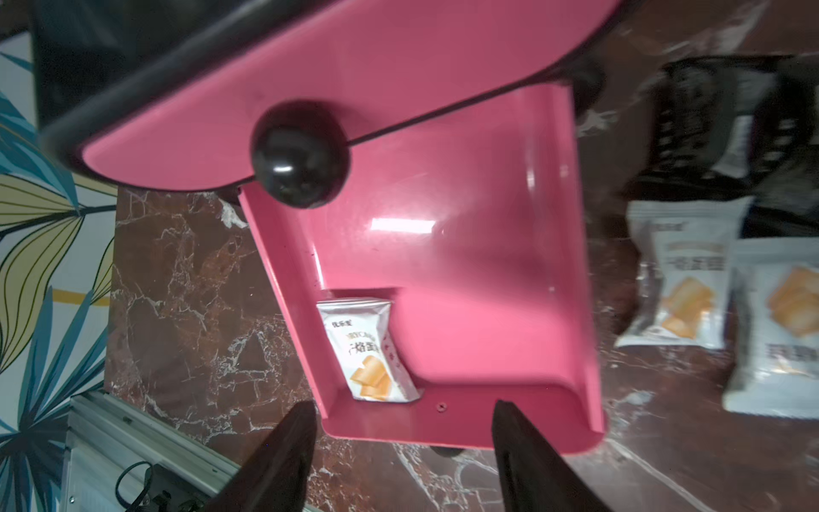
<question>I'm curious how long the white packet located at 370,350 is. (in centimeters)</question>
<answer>7.1cm.</answer>
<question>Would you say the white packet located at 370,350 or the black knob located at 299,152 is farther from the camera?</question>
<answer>The white packet.</answer>
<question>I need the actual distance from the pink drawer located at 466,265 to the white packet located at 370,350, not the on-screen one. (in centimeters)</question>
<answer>8.1cm.</answer>
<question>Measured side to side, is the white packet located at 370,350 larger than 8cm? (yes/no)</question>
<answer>No.</answer>
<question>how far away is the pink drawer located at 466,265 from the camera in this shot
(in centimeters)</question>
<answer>17.2cm.</answer>
